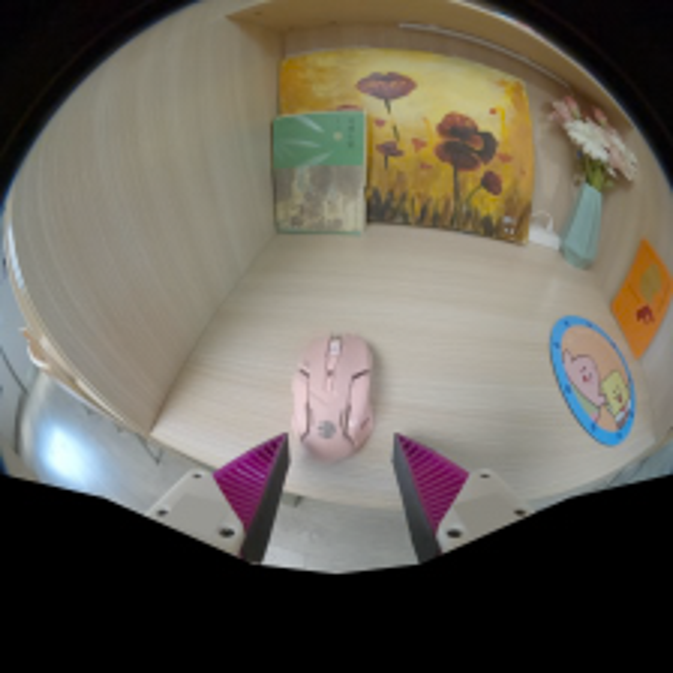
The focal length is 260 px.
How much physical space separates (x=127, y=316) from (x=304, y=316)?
0.655ft

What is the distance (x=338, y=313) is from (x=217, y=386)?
159 mm

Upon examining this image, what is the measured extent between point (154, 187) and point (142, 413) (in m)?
0.227

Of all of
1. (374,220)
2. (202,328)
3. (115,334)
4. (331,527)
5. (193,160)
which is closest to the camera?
(115,334)

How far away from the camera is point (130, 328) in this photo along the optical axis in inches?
7.41

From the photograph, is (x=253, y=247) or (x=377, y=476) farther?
(x=253, y=247)

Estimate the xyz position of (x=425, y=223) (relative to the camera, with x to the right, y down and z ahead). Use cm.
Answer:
(16.5, -21.0, 44.3)

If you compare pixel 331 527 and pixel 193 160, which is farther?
pixel 331 527

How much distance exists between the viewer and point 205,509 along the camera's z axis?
70 millimetres

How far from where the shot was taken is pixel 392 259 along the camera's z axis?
1.256 feet

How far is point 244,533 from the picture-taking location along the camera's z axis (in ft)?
0.205

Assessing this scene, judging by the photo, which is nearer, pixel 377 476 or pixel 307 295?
pixel 377 476

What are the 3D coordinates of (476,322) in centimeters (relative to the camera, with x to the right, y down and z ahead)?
(16.7, -1.5, 28.4)

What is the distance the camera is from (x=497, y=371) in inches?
9.33

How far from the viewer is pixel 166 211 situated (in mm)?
205

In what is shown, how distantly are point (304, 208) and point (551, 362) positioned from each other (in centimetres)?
45.5

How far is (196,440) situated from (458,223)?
0.522 metres

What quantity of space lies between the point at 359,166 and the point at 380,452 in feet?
1.363

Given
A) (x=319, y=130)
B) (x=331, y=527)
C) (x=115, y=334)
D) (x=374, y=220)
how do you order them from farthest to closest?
(x=331, y=527) > (x=374, y=220) > (x=319, y=130) > (x=115, y=334)

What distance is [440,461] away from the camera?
112 millimetres

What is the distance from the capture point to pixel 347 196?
0.408m

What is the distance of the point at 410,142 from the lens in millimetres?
357

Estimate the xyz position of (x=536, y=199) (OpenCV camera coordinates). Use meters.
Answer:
(0.459, -0.313, 0.403)
